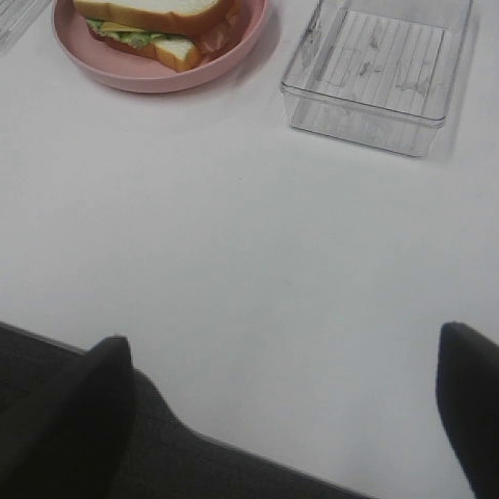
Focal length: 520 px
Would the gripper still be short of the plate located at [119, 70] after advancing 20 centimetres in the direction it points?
yes
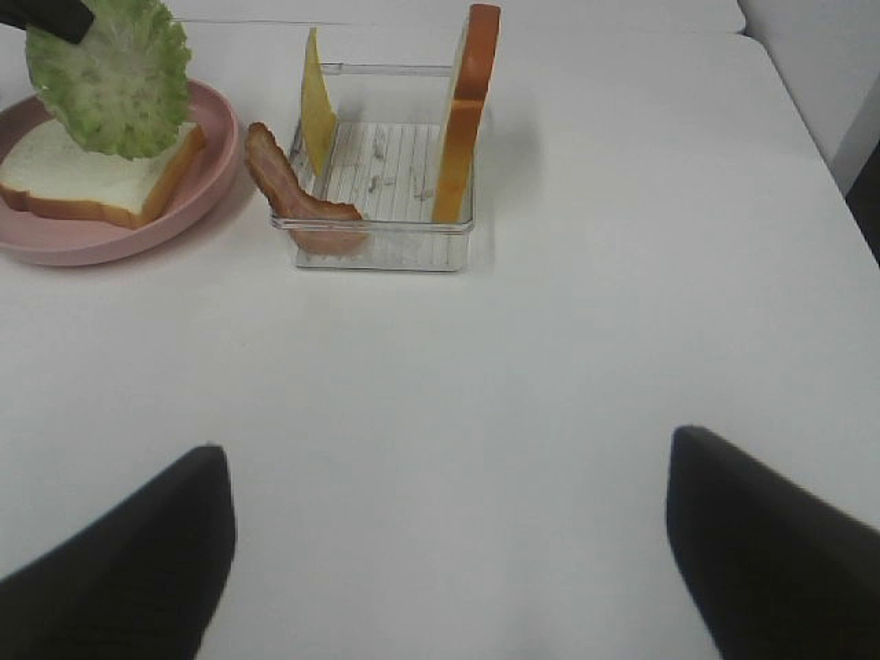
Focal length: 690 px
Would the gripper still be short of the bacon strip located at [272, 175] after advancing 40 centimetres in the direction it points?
no
